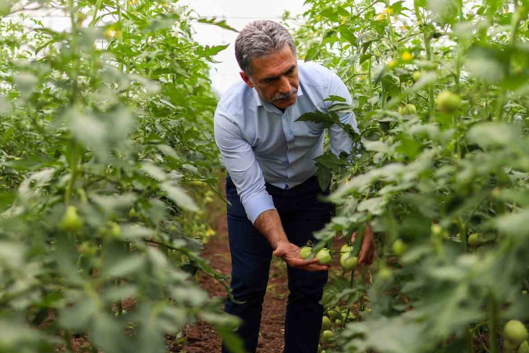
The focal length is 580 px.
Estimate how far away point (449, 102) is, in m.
1.125
